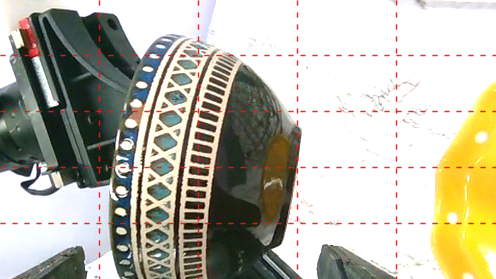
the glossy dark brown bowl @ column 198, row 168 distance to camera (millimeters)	133
